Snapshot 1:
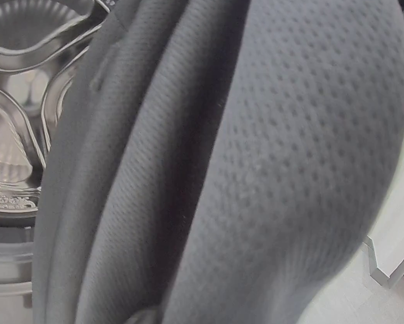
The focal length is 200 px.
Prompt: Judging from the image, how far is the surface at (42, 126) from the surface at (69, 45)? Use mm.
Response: 178 millimetres

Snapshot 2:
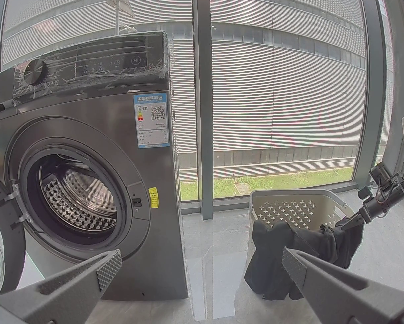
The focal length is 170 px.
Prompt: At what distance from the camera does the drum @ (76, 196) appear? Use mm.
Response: 551 millimetres

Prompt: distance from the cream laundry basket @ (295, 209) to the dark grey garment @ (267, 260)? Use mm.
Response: 348 millimetres

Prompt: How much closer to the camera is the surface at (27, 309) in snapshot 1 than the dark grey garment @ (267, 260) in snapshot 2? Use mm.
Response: 230 millimetres

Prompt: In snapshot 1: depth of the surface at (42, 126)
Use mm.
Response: 364 millimetres

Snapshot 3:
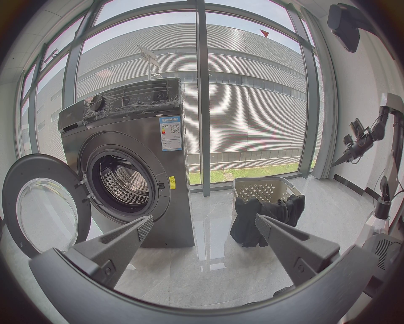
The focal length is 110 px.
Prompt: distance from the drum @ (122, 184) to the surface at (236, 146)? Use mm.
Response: 1019 millimetres

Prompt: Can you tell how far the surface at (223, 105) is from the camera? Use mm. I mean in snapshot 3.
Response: 918 millimetres

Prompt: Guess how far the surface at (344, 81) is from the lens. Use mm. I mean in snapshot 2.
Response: 1011 millimetres

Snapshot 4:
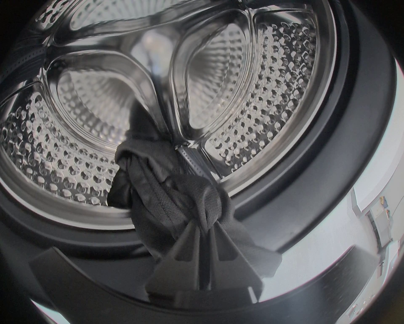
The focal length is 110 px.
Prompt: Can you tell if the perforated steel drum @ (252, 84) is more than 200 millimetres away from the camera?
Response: yes

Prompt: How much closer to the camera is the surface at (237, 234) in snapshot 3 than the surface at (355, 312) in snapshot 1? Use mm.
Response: 264 millimetres

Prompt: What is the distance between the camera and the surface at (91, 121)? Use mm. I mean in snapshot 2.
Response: 319 millimetres

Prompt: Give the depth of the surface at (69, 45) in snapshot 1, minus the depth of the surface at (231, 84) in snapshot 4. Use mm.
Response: 83 millimetres

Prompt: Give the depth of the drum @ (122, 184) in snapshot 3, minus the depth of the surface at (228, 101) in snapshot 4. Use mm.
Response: 270 millimetres

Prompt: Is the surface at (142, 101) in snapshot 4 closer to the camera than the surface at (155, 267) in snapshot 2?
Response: yes

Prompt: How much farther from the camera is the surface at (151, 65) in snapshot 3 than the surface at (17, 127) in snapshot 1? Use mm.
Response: 395 millimetres

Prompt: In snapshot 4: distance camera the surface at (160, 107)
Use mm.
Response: 209 millimetres

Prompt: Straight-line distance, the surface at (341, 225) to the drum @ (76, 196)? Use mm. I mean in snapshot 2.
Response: 927 millimetres

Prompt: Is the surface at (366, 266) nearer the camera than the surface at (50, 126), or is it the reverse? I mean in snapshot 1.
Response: the surface at (50, 126)

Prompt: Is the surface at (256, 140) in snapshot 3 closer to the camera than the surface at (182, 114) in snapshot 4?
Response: no

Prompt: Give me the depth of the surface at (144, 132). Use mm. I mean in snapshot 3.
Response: 323 millimetres

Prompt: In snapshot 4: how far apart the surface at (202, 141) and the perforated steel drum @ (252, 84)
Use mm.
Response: 218 millimetres

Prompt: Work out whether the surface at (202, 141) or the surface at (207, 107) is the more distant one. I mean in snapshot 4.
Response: the surface at (202, 141)

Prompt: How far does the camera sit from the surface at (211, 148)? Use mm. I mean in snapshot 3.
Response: 1051 millimetres

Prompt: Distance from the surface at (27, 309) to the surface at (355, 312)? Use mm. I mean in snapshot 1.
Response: 1321 millimetres

